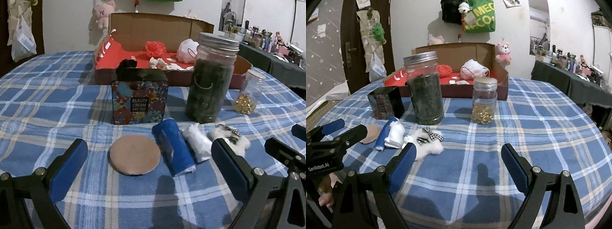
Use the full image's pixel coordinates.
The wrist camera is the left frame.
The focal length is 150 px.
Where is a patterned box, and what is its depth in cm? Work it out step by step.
Location: (140, 96)
Edge pixels: (139, 68), (141, 123)
Span in pixels = sqrt((141 - 139)**2 + (123 - 68)**2) = 55 px
Physical span ~ 7.3 cm
Distance from the camera = focal length * physical span / span in pixels = 150 * 7.3 / 55 = 19.9 cm
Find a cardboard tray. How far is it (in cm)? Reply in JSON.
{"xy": [160, 27], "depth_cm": 47.9}
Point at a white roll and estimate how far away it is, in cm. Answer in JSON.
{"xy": [197, 143], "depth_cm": 15.6}
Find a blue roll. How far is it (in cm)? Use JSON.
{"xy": [174, 149], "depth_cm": 15.5}
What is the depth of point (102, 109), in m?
0.22
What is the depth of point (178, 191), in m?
0.12
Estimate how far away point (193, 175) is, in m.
0.14
